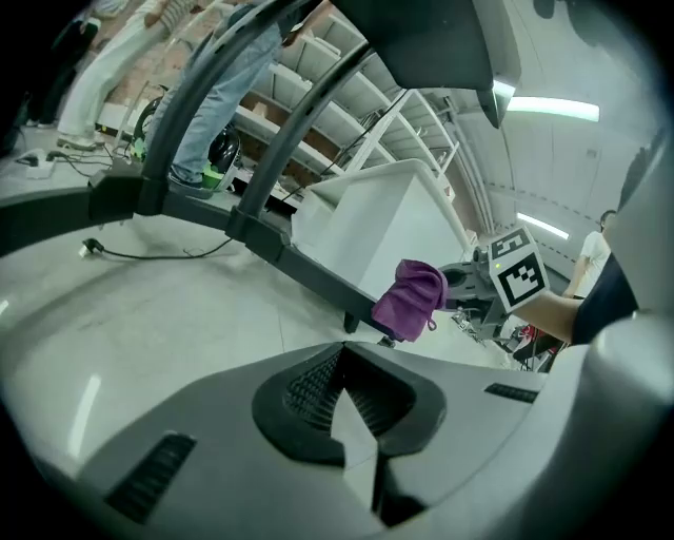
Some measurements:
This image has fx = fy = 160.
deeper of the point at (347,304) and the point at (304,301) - The point at (304,301)
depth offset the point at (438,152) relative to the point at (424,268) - 146cm
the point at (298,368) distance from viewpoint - 7cm
